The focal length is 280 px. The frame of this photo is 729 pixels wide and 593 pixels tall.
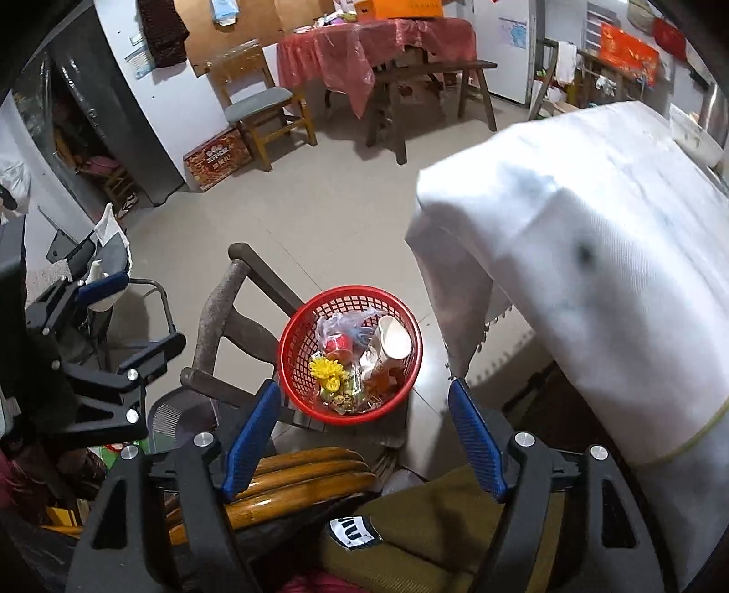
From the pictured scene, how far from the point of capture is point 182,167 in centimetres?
140.6

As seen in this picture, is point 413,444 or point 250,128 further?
point 250,128

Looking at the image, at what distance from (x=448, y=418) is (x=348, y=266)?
62.3cm

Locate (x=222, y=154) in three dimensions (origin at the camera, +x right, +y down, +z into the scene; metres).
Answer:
(-0.940, -1.006, 1.443)

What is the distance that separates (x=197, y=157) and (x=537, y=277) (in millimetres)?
1931

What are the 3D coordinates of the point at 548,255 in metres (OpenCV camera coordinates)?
(0.085, -0.025, 0.109)

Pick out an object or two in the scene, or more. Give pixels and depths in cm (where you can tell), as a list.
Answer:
- paper cup (393, 337): 38.3 cm
- red mesh basket (286, 351)
- white cloth (592, 255): 9.4 cm

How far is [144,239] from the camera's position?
4.762 feet

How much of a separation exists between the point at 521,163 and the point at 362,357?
0.351 metres

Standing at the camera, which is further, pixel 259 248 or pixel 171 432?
pixel 259 248

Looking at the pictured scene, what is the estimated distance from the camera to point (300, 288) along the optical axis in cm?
99.6

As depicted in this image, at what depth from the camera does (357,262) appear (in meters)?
1.014

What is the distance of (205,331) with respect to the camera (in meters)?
0.353

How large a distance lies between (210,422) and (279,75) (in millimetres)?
1995

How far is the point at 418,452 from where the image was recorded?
674mm

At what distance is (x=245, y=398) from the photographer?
396 millimetres

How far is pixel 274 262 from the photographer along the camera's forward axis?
42.76 inches

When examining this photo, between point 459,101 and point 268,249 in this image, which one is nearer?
point 268,249
